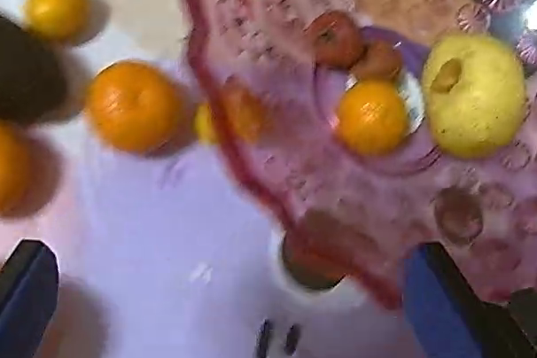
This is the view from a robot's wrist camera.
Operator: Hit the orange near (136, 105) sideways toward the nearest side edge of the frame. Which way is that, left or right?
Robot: Left.
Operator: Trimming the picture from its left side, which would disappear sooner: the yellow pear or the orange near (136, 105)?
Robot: The orange.
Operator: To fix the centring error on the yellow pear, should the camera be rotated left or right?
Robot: Right.
